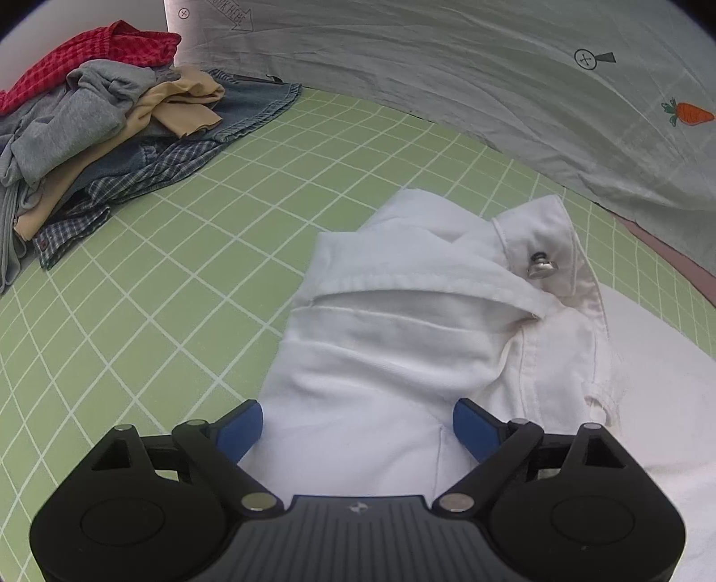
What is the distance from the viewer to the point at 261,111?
1.240ft

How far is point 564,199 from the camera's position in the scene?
1.087 ft

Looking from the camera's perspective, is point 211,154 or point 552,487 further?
point 211,154

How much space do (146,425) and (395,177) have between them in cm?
30.7

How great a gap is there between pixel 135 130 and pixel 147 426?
0.300 meters

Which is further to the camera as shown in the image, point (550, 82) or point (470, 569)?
point (550, 82)

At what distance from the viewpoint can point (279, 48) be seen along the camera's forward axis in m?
0.432

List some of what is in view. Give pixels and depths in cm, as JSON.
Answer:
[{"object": "green grid mat", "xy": [170, 278], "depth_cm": 23.2}, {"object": "metal button", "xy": [542, 264], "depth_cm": 14.5}]

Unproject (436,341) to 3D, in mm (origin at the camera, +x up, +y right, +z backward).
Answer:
(-7, 34, -141)

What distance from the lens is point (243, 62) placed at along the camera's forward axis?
0.471m

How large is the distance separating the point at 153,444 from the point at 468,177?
366 millimetres

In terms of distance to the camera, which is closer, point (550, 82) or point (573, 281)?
point (573, 281)

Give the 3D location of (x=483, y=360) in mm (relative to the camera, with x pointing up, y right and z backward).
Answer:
(-15, 55, -139)

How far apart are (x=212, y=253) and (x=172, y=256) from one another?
0.121 ft

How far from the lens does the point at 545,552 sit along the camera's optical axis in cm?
4.1

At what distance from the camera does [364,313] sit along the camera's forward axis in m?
0.149

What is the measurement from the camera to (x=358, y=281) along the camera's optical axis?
0.149m

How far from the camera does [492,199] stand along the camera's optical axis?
1.016 feet
